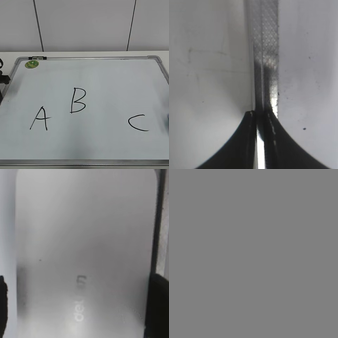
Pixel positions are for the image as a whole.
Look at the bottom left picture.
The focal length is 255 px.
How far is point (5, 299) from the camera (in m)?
0.12
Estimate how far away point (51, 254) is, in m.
0.11
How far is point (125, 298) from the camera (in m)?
0.12
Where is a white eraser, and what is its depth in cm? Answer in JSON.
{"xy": [84, 227], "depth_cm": 11.0}
